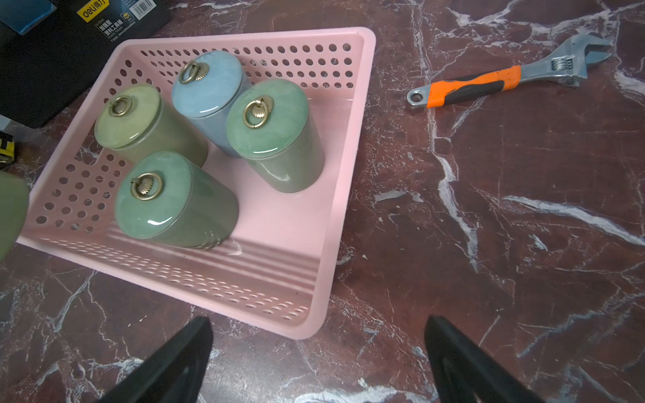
The gap between the jaw tips and the pale green canister @ (175,207) is about 0.162 m.
The lateral correction needed for the pink basket @ (263,279) is to the left.
The forward offset of the blue tea canister @ (211,81) from the gripper's fingertips along the gripper's axis is 0.183 m.
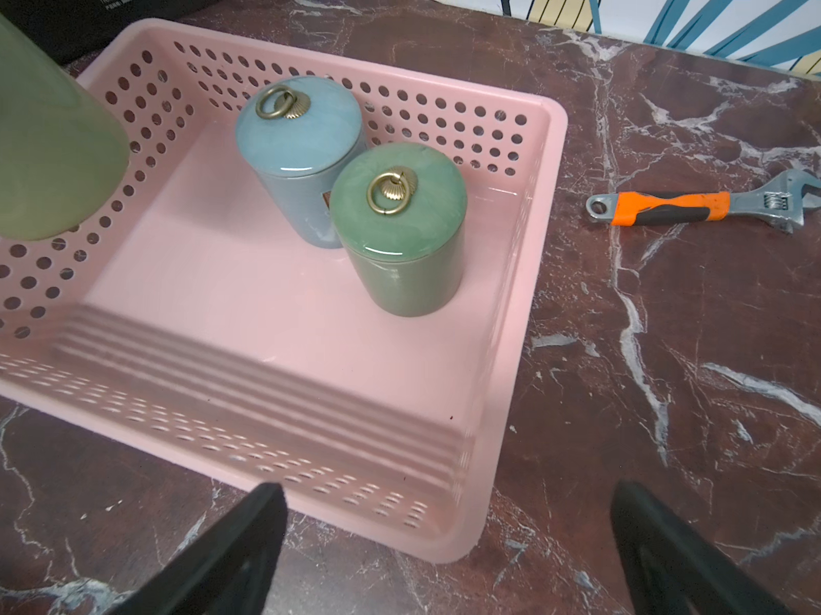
The gap between the jaw tips and the blue canister @ (299,124) is about 0.210 m.
The lateral correction needed for the olive canister @ (398,193) is to the left.
The forward offset of the olive canister @ (398,193) from the gripper's fingertips along the gripper's axis is 0.130 m.
